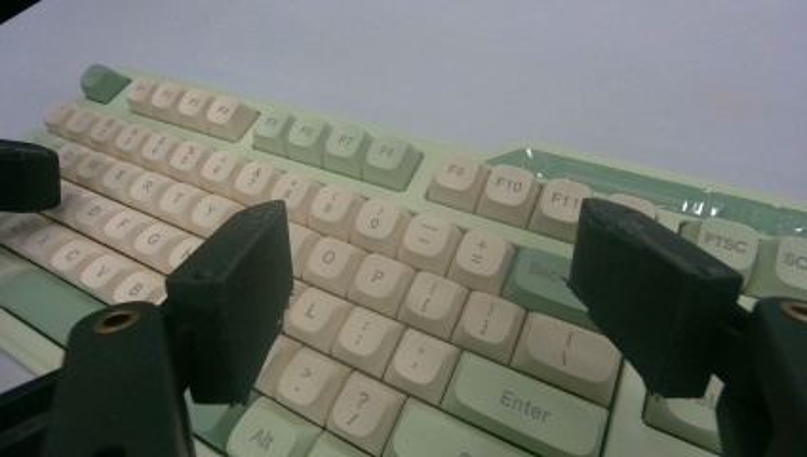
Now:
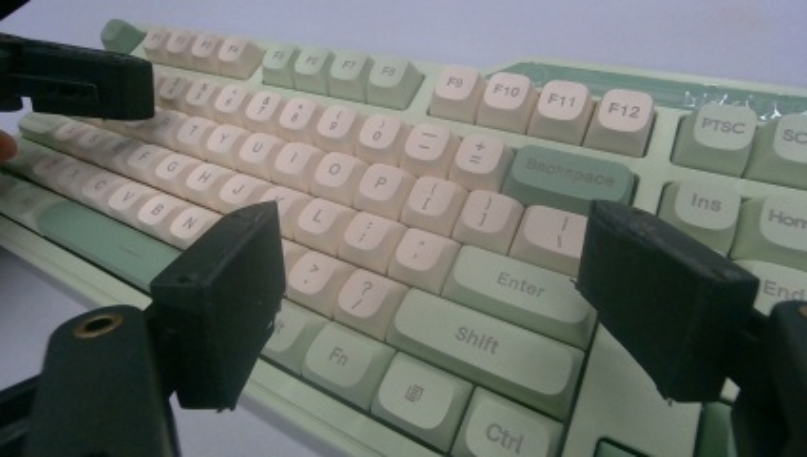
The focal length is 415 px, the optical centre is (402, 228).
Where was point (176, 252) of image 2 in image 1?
hidden
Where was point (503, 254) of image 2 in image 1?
[505, 364]
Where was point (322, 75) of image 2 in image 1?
[317, 148]
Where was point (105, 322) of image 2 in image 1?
on the gripper
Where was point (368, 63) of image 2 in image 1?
[366, 141]
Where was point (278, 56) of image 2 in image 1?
[271, 122]
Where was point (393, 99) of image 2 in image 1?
[390, 180]
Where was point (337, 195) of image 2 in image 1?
[332, 286]
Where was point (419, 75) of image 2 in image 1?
[417, 154]
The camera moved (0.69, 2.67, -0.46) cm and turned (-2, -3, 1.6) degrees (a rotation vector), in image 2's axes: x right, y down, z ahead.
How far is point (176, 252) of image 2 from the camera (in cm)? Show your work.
Same point in image 1: hidden, so can't triangulate
Depth ~ 14.7 cm
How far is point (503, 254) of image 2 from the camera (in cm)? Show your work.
Same point in image 1: (505, 364)
Lens distortion: small
Without the rotation = (505, 364) rotated by (2, 3, -1.6) degrees = (531, 347)
Disparity in y = 347 - 254 = 93 px
Pixels from centre = 347 - 228 = 119 px
Depth = (focal length * move down - pixels from centre * move ahead) / disparity = (415 * 2.67 - 119 * (-0.46)) / 93 = (1108.05 - (-54.74)) / 93 = 1162.79 / 93 = 12.5 cm
